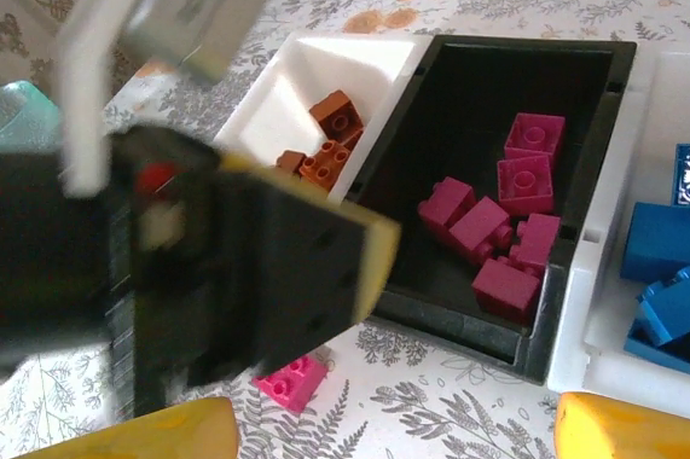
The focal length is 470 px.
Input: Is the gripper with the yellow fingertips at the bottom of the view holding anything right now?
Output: No, there is nothing between its yellow fingertips.
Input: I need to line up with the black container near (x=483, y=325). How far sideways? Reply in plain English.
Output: 1.8 in to the right, roughly.
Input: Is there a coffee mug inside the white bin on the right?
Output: No, there is no coffee mug in that bin.
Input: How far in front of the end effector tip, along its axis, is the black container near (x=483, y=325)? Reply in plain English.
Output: Roughly 4.9 in ahead of the tips.
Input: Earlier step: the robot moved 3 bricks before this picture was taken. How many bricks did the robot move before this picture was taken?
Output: The robot moved 3 bricks.
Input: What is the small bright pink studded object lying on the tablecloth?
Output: A toy building brick.
